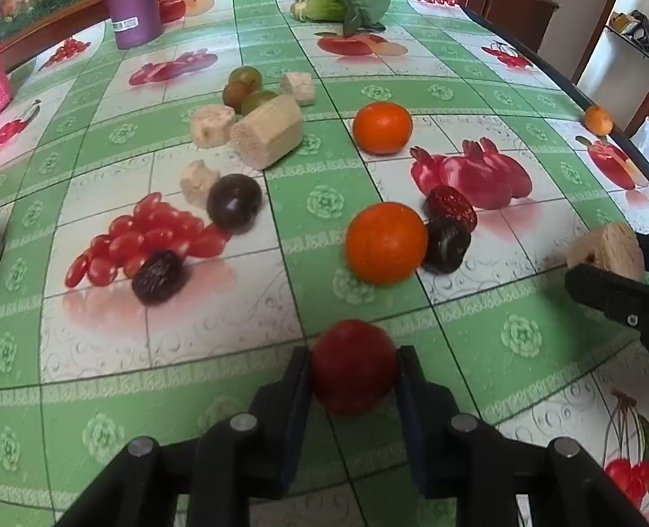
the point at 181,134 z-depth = 0.208m
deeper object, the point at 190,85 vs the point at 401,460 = The point at 190,85
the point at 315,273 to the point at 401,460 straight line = 0.088m
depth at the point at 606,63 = 0.767m
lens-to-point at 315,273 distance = 0.156m
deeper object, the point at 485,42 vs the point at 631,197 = The point at 485,42
